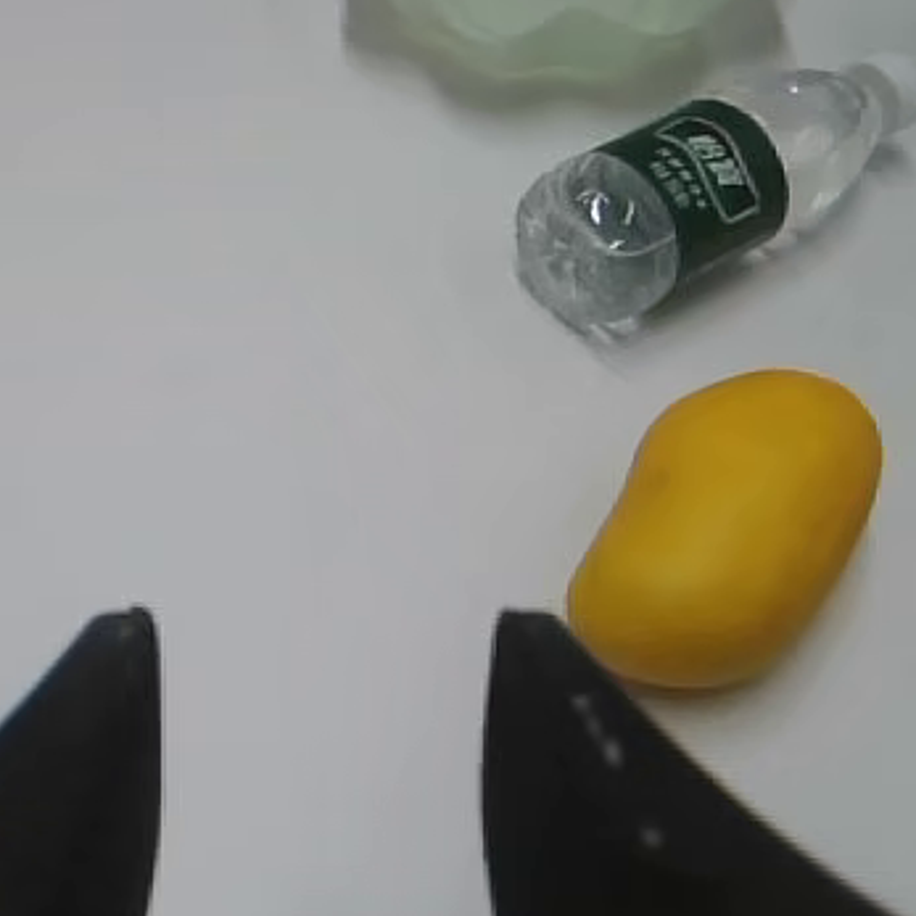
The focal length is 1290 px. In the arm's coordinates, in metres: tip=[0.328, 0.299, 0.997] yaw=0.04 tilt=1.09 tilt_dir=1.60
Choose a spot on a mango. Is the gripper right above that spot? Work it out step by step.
Mango: at (721, 550)
Spot straight below the gripper: below the image
Offset right in the image ≈ 0.115 m
Offset up in the image ≈ 0.137 m
Image right, in the arm's axes = (cos(yaw), sin(yaw)) = (cos(0.04), sin(0.04)) = (0.999, 0.040)
Image up, in the arm's axes = (-sin(yaw), cos(yaw)) = (-0.040, 0.999)
Move = offset right × image right + offset up × image up = 0.115 × (0.999, 0.040) + 0.137 × (-0.040, 0.999) = (0.109, 0.141) m
Target = tip + move = (0.328, 0.299) + (0.109, 0.141) = (0.437, 0.440) m
Length of the move = √(0.109² + 0.141²) = 0.178 m
Lined up (within 0.02 m)? 0.178 ≥ 0.02, so no
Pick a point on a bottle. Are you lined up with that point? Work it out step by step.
Bottle: at (751, 164)
Spot straight below the gripper: below the image
Offset right in the image ≈ 0.155 m
Offset up in the image ≈ 0.288 m
Image right, in the arm's axes = (cos(yaw), sin(yaw)) = (cos(0.04), sin(0.04)) = (0.999, 0.040)
Image up, in the arm's axes = (-sin(yaw), cos(yaw)) = (-0.040, 0.999)
Move = offset right × image right + offset up × image up = 0.155 × (0.999, 0.040) + 0.288 × (-0.040, 0.999) = (0.143, 0.294) m
Target = tip + move = (0.328, 0.299) + (0.143, 0.294) = (0.471, 0.593) m
Length of the move = √(0.143² + 0.294²) = 0.327 m
Lined up (within 0.02 m)? 0.327 ≥ 0.02, so no
